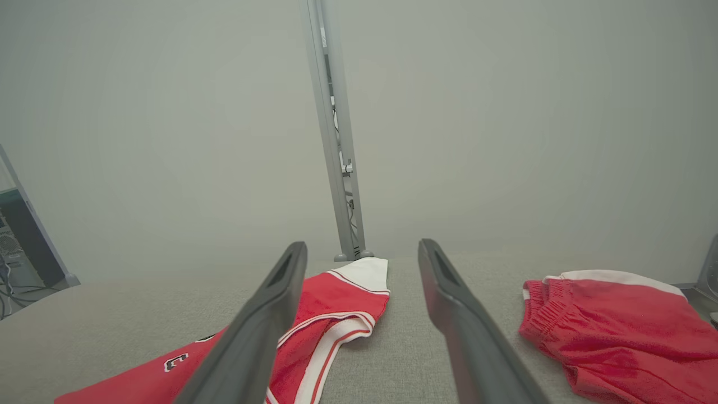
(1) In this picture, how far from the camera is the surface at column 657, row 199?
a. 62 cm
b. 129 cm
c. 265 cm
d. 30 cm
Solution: a. 62 cm
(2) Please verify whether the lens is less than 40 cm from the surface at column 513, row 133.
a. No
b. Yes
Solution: a. No
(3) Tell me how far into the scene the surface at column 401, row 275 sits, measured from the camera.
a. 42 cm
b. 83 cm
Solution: a. 42 cm
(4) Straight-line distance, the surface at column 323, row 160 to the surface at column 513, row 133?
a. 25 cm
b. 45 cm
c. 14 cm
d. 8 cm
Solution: b. 45 cm
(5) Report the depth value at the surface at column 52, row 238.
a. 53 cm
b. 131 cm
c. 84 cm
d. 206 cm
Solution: c. 84 cm
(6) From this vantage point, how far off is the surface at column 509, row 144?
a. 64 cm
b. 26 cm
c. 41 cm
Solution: a. 64 cm
